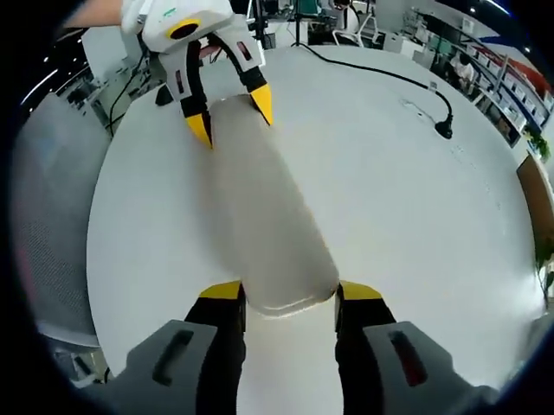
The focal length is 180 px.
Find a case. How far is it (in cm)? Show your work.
Location: (264, 215)
Edges: (228, 217), (298, 191)
Apparent size = √((298 - 228)² + (217 - 191)²) = 75 px
Physical size ≈ 5.3 cm
Depth = focal length × physical size / apparent size = 180 × 5.3 / 75 = 12.7 cm
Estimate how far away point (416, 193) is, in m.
0.163
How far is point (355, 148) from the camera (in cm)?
19.4
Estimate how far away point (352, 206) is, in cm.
15.8
